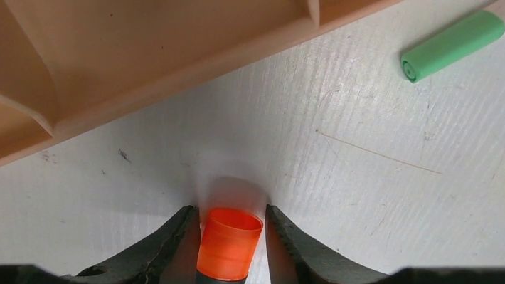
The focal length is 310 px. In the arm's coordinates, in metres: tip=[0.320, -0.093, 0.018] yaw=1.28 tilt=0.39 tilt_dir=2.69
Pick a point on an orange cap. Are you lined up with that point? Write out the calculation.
Orange cap: at (230, 243)
Spot straight below the gripper: (232, 211)
Error right in the picture: about -0.002 m
Error up in the picture: about -0.004 m
Picture right, in the arm's axes = (cos(yaw), sin(yaw)) = (cos(1.28), sin(1.28)) = (0.287, 0.958)
Picture up, in the arm's axes = (-sin(yaw), cos(yaw)) = (-0.958, 0.287)
Move = error right * picture right + error up * picture up = -0.002 * (0.287, 0.958) + (-0.004) * (-0.958, 0.287) = (0.003, -0.003) m
Goal = tip + move = (0.320, -0.093) + (0.003, -0.003) = (0.323, -0.096) m
Distance to move = sqrt(0.003^2 + (-0.003)^2) = 0.004 m
Lined up (within 0.02 m)? 0.004 < 0.02, so yes
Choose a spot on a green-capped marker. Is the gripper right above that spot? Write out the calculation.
Green-capped marker: at (452, 45)
Spot straight below the gripper: (232, 211)
Error right in the picture: about 0.079 m
Error up in the picture: about 0.076 m
Picture right, in the arm's axes = (cos(yaw), sin(yaw)) = (cos(1.28), sin(1.28)) = (0.287, 0.958)
Picture up, in the arm's axes = (-sin(yaw), cos(yaw)) = (-0.958, 0.287)
Move = error right * picture right + error up * picture up = 0.079 * (0.287, 0.958) + 0.076 * (-0.958, 0.287) = (-0.050, 0.097) m
Goal = tip + move = (0.320, -0.093) + (-0.050, 0.097) = (0.270, 0.004) m
Distance to move = sqrt((-0.050)^2 + 0.097^2) = 0.109 m
Lined up (within 0.02 m)? 0.109 >= 0.02, so no
